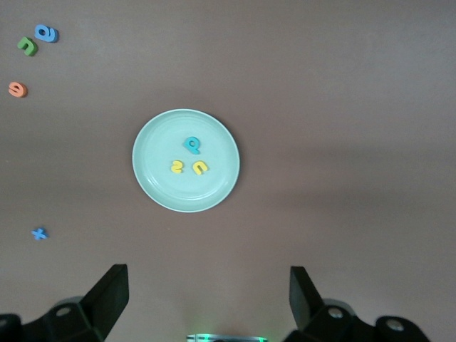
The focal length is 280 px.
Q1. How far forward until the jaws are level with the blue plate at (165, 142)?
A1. Approximately 0.369 m.

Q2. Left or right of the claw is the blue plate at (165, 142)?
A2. Left.

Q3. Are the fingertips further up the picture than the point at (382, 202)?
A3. No.

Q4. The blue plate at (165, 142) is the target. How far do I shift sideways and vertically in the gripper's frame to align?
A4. Left: 0.107 m, up: 0.073 m.

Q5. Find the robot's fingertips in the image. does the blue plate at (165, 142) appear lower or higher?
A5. Higher.

